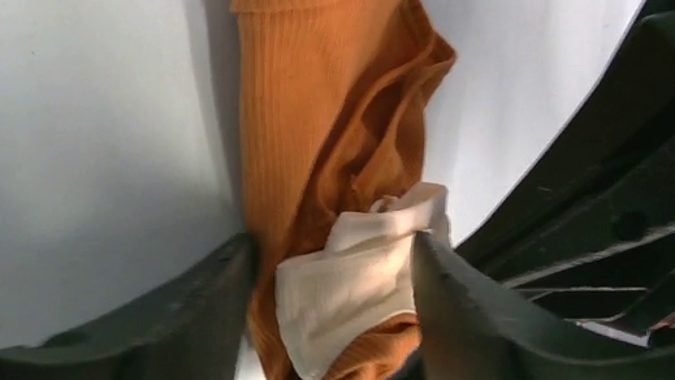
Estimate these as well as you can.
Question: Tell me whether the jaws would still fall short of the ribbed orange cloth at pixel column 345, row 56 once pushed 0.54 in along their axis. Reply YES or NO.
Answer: YES.

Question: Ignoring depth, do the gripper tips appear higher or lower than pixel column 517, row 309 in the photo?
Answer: Higher.

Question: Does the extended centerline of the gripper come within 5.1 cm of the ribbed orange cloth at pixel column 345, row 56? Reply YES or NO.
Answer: YES.

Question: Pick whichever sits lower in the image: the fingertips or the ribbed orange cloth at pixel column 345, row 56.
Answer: The fingertips.

